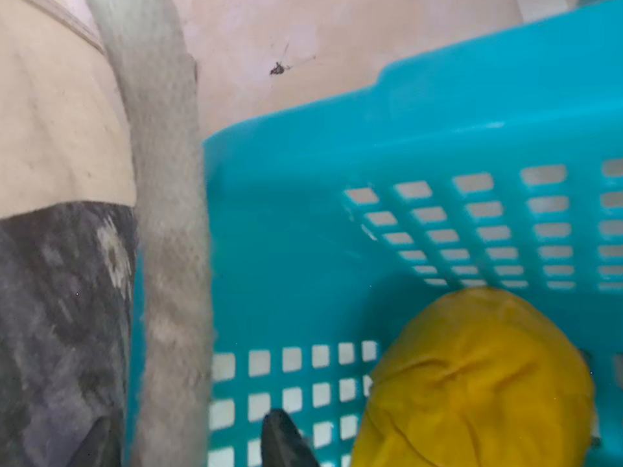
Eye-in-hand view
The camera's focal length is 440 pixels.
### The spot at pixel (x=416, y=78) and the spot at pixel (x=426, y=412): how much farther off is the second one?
3.7 cm

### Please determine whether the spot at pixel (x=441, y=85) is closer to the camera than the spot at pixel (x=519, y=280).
Yes

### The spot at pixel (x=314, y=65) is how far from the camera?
21.3 cm

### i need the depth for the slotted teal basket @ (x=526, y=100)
7.6 cm

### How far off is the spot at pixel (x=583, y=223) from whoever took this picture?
10.3 cm

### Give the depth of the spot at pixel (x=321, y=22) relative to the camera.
21.4 cm

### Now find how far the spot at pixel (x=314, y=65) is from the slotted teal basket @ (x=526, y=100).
15.2 cm

